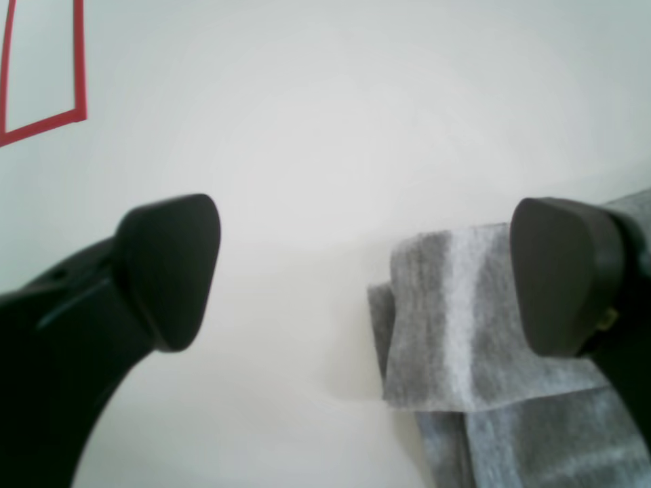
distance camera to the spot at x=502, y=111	18.3 cm
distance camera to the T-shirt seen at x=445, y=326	15.2 cm
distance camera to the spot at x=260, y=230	22.0 cm
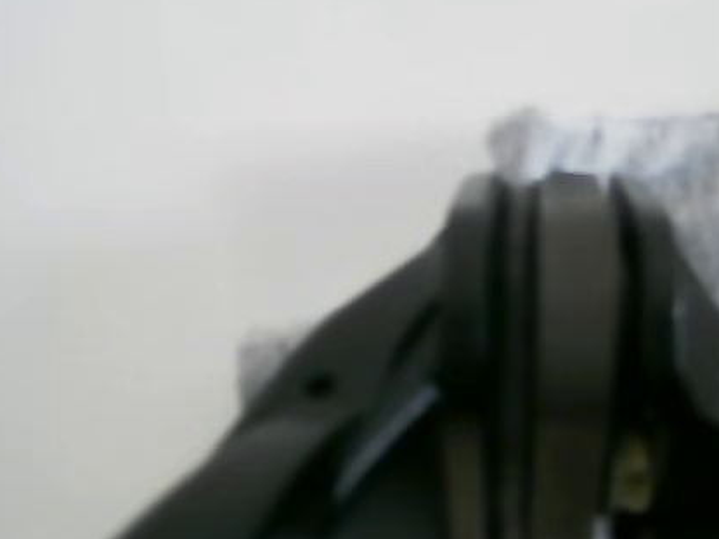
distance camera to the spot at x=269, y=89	14.4 cm
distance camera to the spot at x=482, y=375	9.0 cm
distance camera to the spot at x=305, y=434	8.1 cm
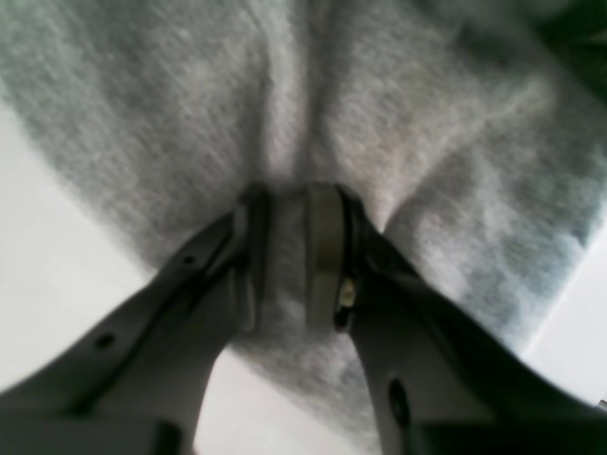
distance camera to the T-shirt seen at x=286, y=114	11.0 cm
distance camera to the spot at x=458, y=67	11.9 cm
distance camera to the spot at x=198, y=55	10.3 cm
